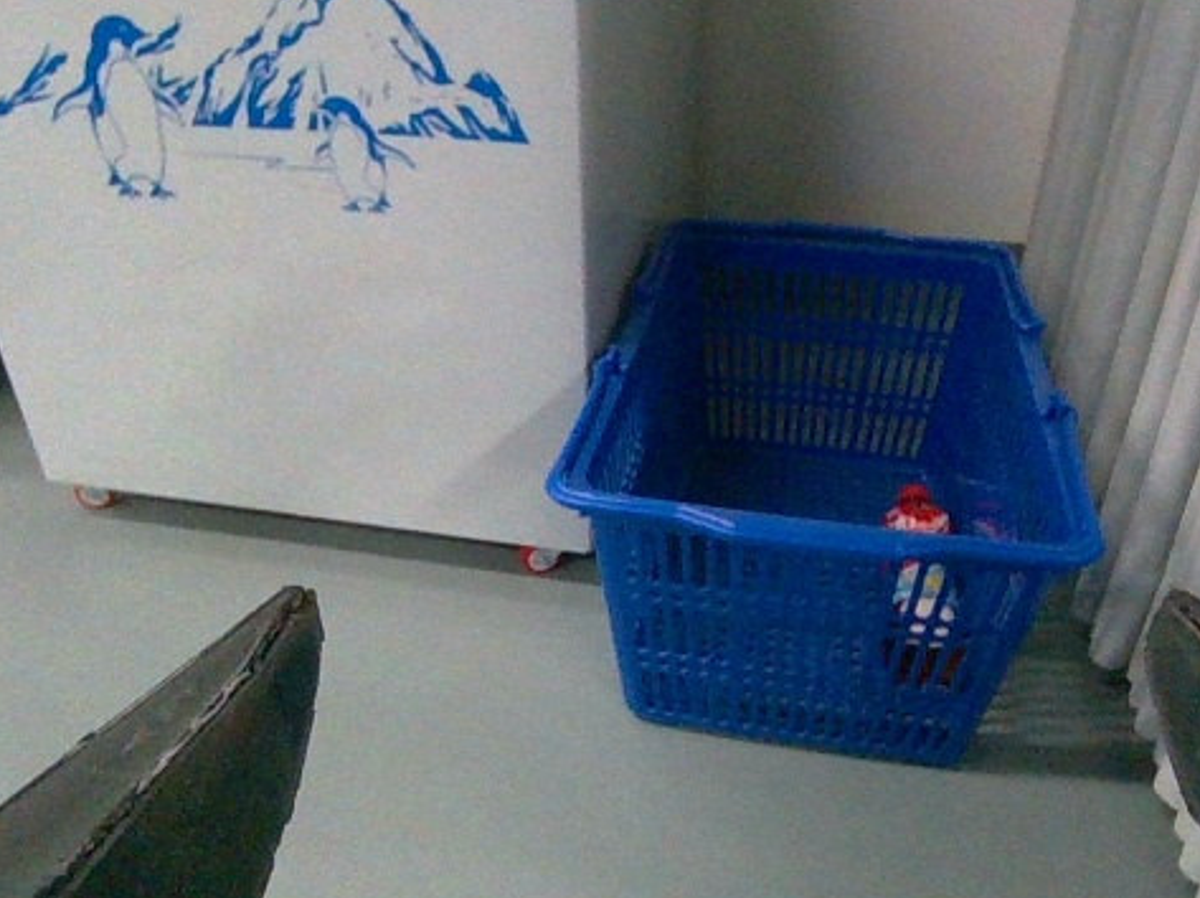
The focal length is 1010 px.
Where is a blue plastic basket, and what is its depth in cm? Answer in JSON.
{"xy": [820, 655], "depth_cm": 71.2}
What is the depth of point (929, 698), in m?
0.71
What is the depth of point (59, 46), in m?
0.70
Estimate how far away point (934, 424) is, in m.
0.99
